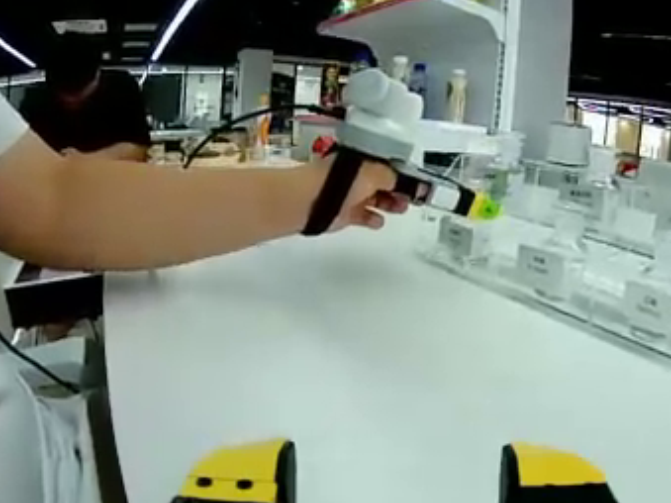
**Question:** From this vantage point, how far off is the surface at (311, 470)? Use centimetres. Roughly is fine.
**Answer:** 18 centimetres

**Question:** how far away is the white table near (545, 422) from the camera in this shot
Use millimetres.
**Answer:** 200 millimetres

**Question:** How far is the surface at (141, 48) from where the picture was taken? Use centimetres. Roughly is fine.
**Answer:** 572 centimetres

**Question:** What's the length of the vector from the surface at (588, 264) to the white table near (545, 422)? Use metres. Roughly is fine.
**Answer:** 0.18 metres

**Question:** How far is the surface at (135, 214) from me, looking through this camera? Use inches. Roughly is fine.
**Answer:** 13 inches

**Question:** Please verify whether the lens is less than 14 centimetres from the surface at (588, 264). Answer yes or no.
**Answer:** no

